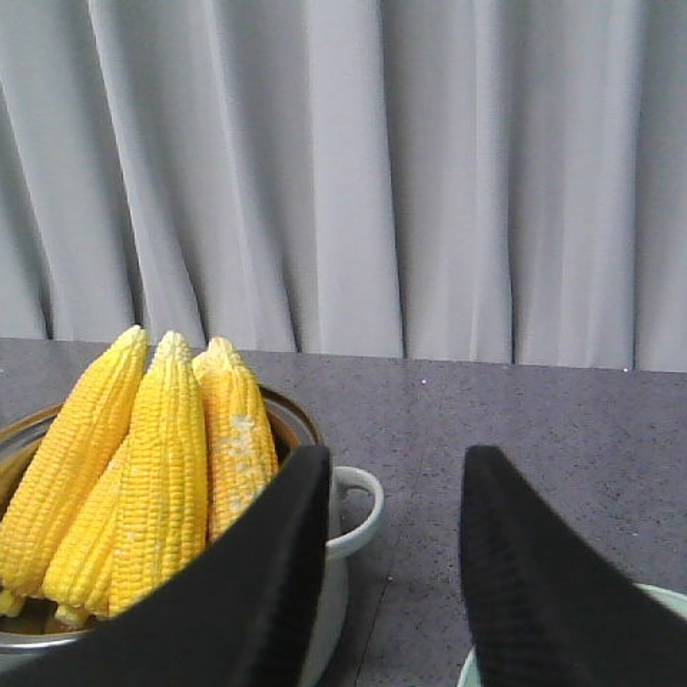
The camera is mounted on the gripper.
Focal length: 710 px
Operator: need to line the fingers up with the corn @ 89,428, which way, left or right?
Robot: left
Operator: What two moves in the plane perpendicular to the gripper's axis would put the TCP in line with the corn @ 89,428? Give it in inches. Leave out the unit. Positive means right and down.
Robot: [-7.7, 6.2]
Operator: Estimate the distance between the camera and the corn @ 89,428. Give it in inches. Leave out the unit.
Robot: 18.1
